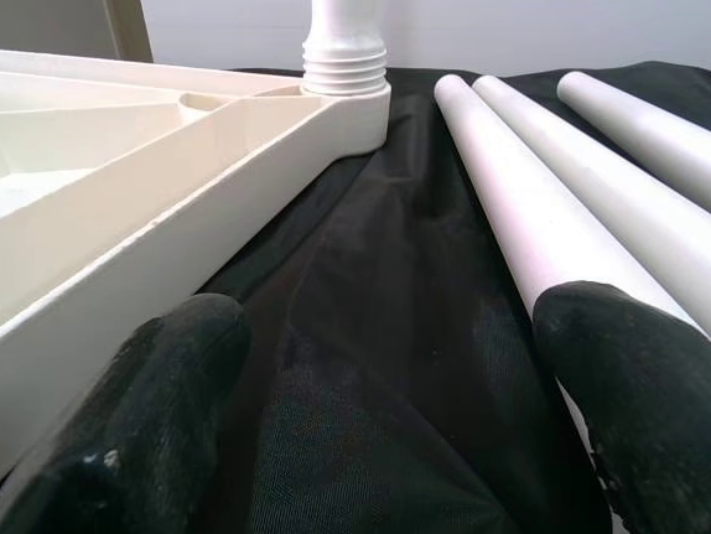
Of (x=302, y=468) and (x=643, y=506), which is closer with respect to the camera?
(x=643, y=506)

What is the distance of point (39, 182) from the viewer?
234 millimetres

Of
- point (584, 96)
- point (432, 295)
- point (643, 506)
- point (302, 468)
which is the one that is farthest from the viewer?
point (584, 96)

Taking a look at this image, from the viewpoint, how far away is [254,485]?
0.315ft

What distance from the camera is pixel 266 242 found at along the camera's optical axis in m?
0.190

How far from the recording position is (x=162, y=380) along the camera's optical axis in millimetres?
66

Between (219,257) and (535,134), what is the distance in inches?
6.72

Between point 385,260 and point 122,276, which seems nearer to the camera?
point 122,276

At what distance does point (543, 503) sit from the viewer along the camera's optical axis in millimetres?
97

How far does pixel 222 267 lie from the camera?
172 mm

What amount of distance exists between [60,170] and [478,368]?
0.727 feet

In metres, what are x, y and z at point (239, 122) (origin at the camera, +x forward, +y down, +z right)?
(0.237, -0.069, -0.055)

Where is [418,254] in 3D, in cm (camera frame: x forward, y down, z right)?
(19.1, -0.5, 2.4)

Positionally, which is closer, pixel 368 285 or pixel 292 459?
pixel 292 459

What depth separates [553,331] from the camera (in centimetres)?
9.1

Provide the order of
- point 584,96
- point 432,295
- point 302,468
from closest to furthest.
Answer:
point 302,468
point 432,295
point 584,96

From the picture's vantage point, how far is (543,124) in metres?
0.248

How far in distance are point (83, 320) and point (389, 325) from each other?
8.2cm

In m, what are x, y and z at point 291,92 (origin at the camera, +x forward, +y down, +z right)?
(0.280, -0.099, -0.036)

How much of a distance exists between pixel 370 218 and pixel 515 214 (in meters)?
0.064

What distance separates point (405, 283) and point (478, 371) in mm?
48

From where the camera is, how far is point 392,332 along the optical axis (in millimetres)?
148

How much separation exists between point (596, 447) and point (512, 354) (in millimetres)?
62
